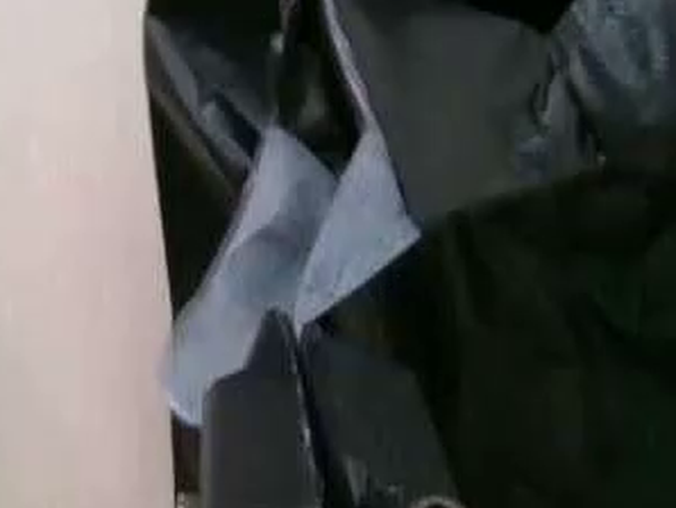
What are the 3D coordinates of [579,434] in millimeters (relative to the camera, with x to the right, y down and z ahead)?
(97, 56, 316)

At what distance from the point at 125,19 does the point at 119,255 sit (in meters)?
0.121

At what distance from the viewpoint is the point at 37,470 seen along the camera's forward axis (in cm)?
58.2

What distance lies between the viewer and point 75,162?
51.2cm

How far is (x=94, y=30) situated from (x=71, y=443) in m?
0.242

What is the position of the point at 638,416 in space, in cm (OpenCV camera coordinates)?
(11.6, 4.9, 30.9)

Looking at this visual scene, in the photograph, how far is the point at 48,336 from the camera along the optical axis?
1.808 feet

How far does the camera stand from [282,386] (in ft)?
0.397

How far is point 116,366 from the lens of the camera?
529 millimetres

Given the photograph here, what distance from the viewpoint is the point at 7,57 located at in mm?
520

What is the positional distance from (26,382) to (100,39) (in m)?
0.226

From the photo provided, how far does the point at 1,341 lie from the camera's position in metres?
0.573

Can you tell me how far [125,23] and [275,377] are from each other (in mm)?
397

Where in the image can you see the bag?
[361, 223]

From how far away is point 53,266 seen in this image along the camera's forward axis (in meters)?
0.536
